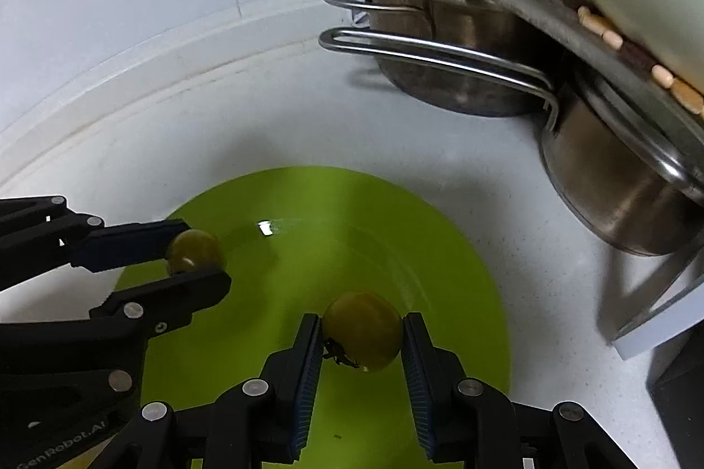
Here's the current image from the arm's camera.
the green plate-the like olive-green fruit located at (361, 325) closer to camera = like olive-green fruit
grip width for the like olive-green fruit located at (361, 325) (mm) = 26
